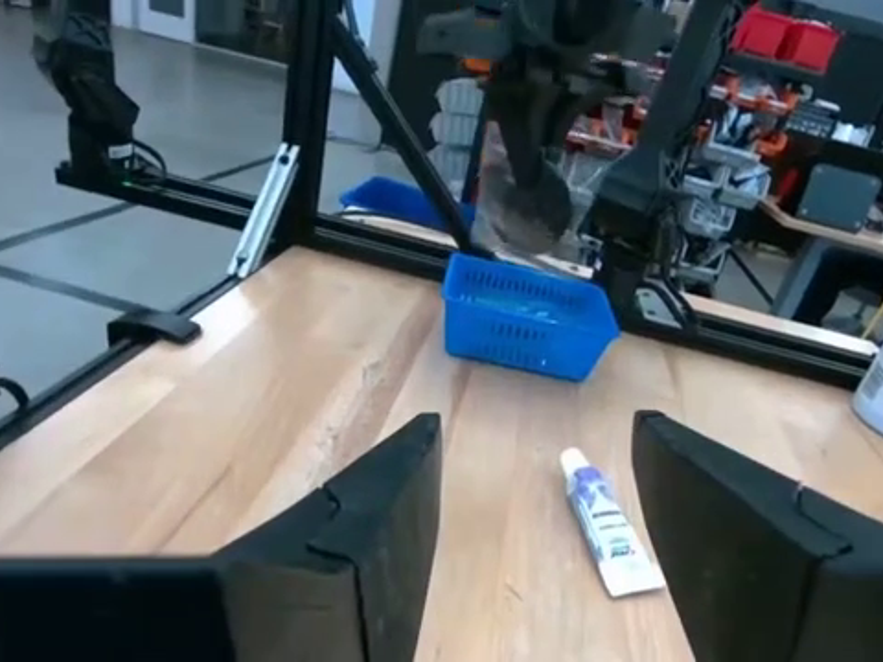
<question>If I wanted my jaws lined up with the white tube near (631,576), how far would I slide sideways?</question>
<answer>Right: 7.8 centimetres</answer>
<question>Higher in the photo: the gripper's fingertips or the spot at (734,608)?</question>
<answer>The gripper's fingertips</answer>
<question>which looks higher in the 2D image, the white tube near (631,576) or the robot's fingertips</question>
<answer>The robot's fingertips</answer>
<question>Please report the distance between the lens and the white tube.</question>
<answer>Roughly 34.1 centimetres</answer>
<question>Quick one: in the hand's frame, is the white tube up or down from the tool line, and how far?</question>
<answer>Down: 19.3 centimetres</answer>
